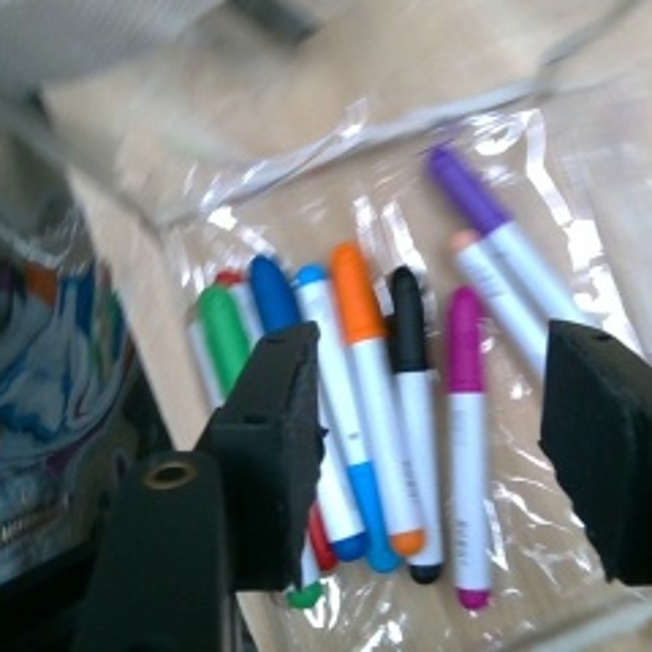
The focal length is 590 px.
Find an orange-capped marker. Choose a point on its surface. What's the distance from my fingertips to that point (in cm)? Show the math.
Where the fingertips would meet: at (428, 360), depth: about 11.2 cm
Orange-capped marker: at (359, 319), depth: about 25.5 cm
Forward = object depth - fingertip depth = 25.5 - 11.2 = 14.3 cm
Right of the fingertips: about -1.8 cm
Down from the fingertips: about -0.9 cm
Total distance = sqrt(forward^2 + right^2 + down^2) = sqrt(14.3^2 + (-1.8)^2 + (-0.9)^2) = 14.4 cm
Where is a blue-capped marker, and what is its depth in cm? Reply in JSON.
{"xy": [275, 305], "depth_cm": 25.5}
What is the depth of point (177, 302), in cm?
27.2
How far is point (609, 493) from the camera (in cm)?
7.9
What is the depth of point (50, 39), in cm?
11.5
